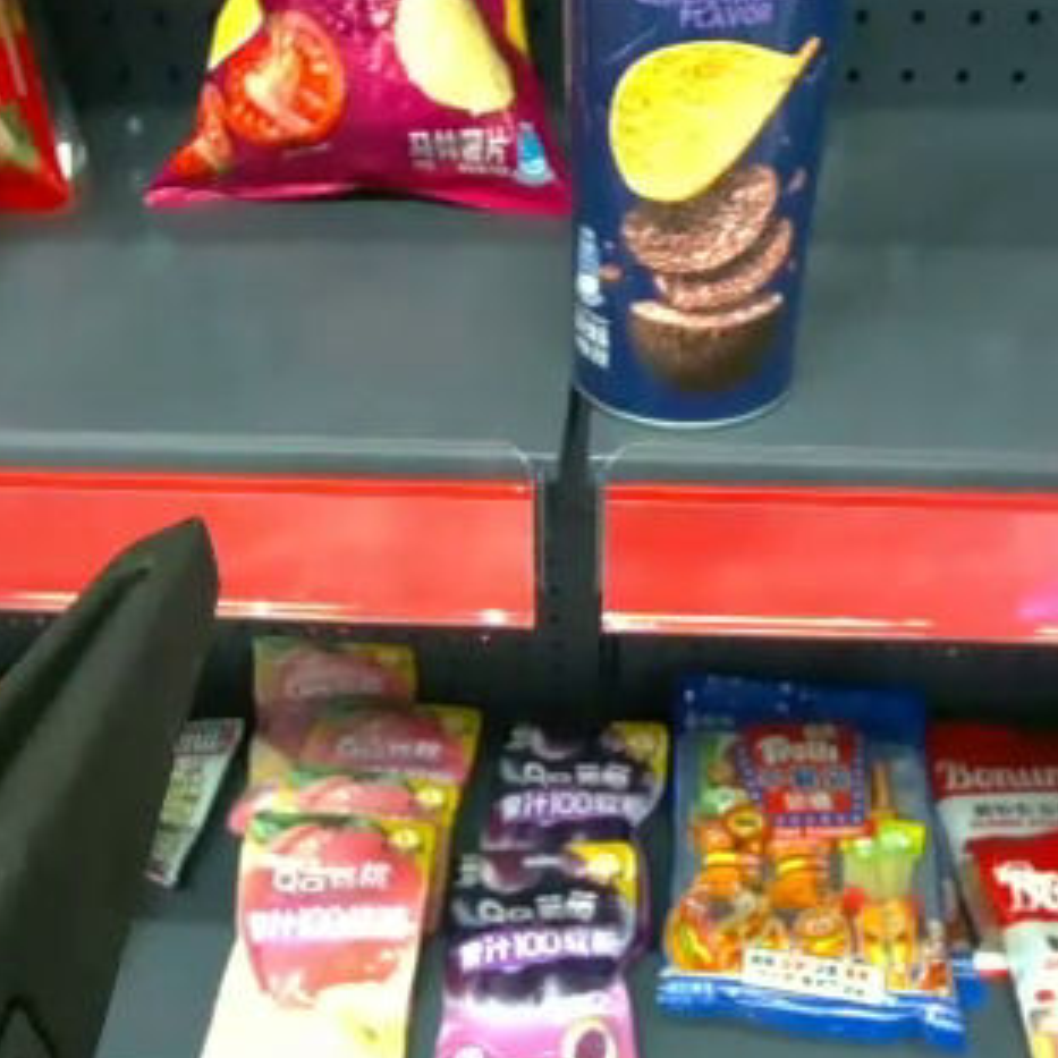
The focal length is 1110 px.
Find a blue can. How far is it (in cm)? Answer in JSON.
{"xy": [702, 56], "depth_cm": 24.6}
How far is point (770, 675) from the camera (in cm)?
73.8
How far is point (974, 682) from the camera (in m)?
0.74
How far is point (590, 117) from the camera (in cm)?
26.8
